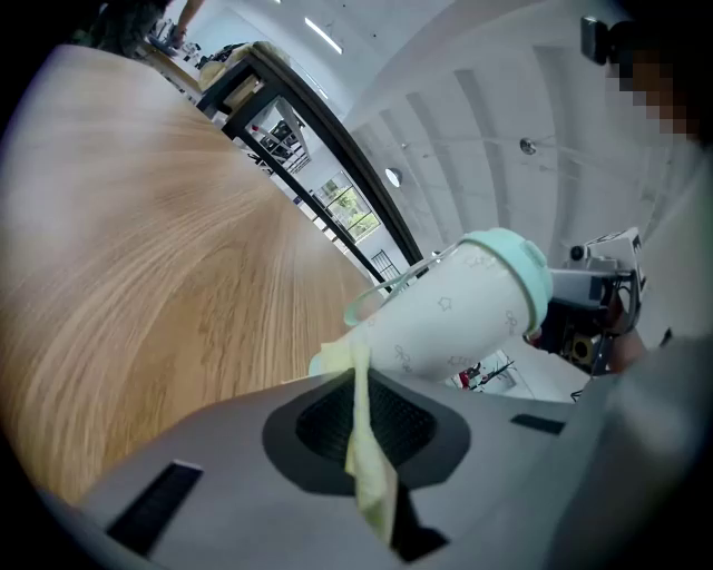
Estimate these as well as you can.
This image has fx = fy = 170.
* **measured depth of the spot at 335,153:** 46.1 centimetres
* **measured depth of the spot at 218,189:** 16.1 centimetres
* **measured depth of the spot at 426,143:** 320.1 centimetres
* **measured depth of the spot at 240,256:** 14.3 centimetres
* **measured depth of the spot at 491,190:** 272.8 centimetres
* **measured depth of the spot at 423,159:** 374.3 centimetres
